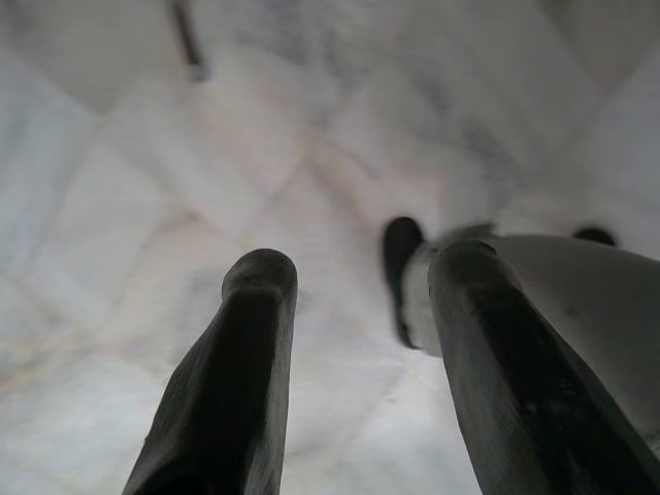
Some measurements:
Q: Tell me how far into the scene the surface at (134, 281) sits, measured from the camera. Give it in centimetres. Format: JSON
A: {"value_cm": 59.6}
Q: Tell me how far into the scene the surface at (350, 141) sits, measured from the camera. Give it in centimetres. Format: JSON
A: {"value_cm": 57.9}
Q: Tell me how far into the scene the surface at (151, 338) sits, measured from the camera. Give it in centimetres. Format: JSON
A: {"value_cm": 60.2}
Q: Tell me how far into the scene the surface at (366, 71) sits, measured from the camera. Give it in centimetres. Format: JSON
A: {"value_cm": 57.0}
